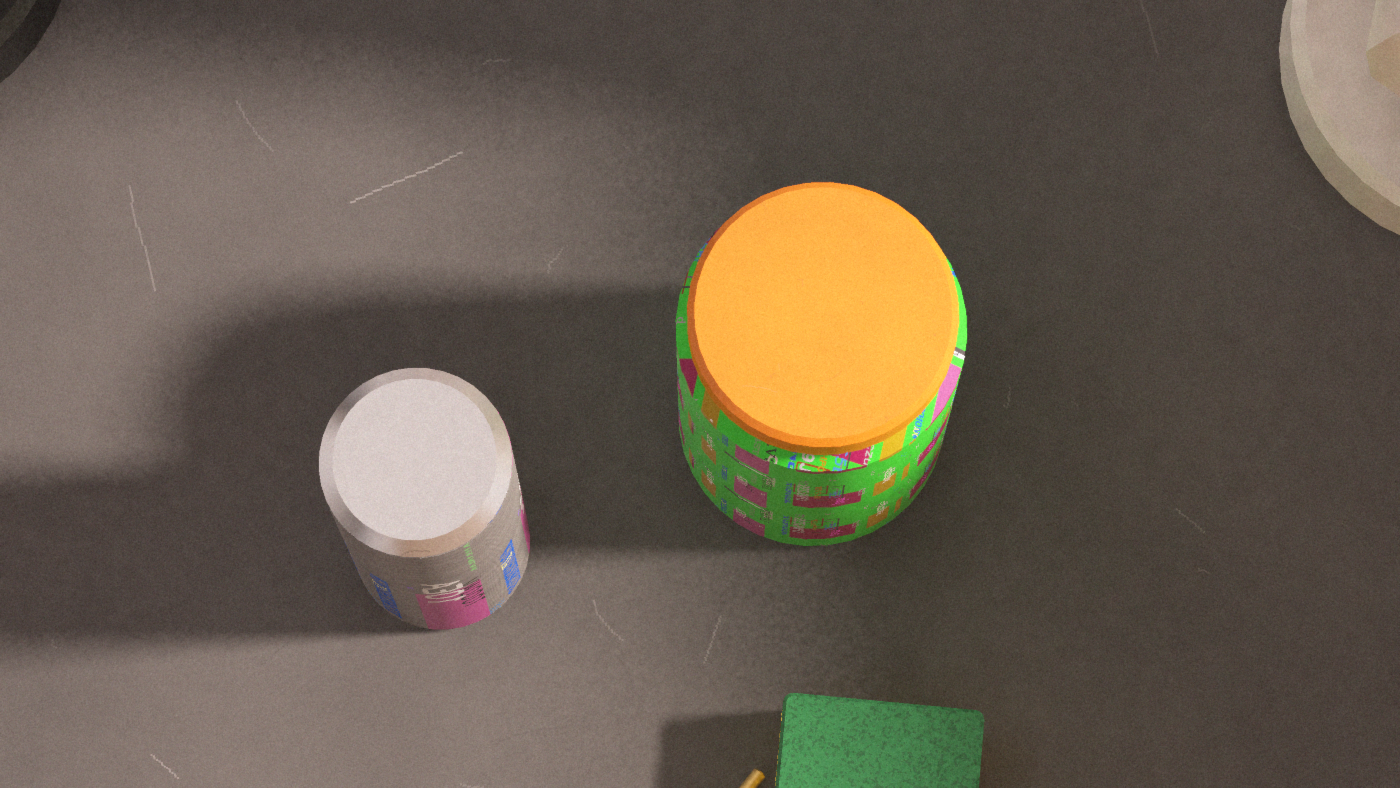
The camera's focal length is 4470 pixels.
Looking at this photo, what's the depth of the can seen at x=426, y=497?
1.22 meters.

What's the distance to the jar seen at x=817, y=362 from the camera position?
1.22 meters.

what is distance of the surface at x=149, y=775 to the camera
1.34 meters.

